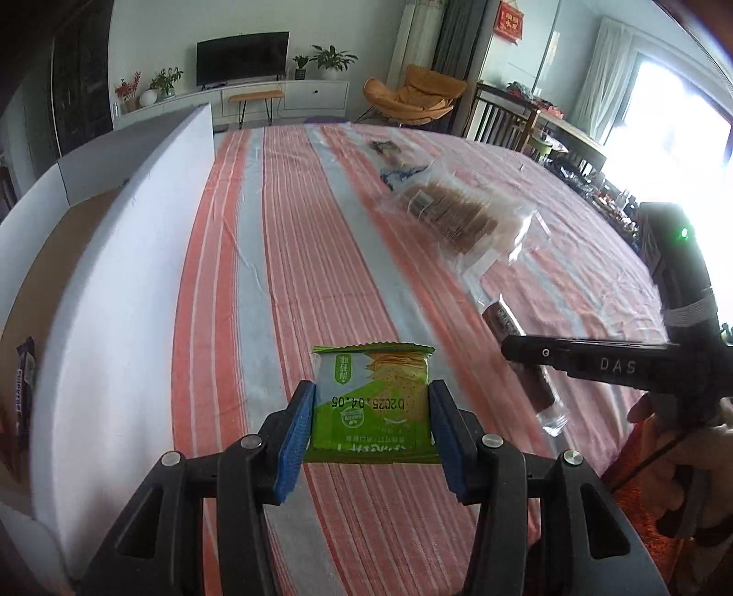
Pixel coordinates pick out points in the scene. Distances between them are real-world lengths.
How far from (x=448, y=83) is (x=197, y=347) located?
259.6 centimetres

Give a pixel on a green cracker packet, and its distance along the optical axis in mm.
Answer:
(373, 405), 108 mm

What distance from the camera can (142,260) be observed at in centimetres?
12.7

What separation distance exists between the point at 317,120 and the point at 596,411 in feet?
8.629

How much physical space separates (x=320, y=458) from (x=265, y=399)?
6.7cm

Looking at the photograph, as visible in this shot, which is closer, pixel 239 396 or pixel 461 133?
pixel 239 396

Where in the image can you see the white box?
(114, 275)

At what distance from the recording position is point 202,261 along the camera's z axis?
21.0cm

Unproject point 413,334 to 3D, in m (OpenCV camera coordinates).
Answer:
(0.031, 0.013, 0.199)

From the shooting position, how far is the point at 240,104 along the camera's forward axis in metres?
1.762

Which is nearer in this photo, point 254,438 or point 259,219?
point 254,438

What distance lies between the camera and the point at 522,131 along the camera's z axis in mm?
1482

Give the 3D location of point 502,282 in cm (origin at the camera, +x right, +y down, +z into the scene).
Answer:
(13.1, -3.4, 25.6)

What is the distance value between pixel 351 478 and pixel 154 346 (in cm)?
13.9

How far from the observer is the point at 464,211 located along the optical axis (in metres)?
0.232

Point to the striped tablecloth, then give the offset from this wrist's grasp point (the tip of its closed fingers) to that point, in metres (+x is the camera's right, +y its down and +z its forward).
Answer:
(284, 257), offset (-0.071, -0.084, 0.096)

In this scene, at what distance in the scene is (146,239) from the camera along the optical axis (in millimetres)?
133

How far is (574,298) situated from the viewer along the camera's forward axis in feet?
0.884

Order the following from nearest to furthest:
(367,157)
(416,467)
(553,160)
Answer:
(416,467) → (367,157) → (553,160)

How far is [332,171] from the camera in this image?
34.3 cm
